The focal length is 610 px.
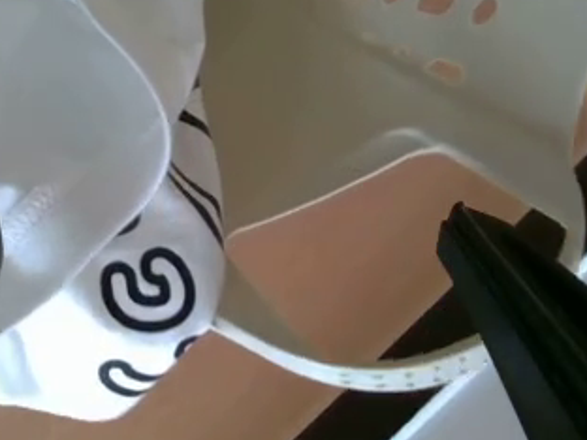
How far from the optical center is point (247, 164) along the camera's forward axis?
0.30m

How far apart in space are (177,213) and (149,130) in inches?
1.09

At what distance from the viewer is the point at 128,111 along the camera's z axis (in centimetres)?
19.1

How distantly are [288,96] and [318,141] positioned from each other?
3.8 centimetres

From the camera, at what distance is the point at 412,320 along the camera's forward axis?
768 mm

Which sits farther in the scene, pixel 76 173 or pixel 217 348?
pixel 217 348

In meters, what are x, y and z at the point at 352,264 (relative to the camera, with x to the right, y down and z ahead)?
(0.063, 0.049, 0.693)

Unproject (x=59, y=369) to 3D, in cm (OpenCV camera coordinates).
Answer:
(-7.7, 4.9, 19.0)

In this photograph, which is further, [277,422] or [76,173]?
[277,422]

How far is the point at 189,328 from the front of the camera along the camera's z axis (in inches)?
7.58

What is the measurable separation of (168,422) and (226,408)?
72mm

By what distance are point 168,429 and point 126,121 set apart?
22.44 inches

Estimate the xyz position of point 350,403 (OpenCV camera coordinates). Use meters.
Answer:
(0.067, 0.219, 0.744)

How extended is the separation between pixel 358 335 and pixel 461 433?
155 millimetres

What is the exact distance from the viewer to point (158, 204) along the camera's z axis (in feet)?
0.62

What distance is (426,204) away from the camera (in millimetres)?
710

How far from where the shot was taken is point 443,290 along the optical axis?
2.508ft

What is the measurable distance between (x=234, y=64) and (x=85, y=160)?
188mm

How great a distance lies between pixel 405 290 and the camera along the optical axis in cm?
74.5

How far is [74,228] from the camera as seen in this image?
0.18 meters
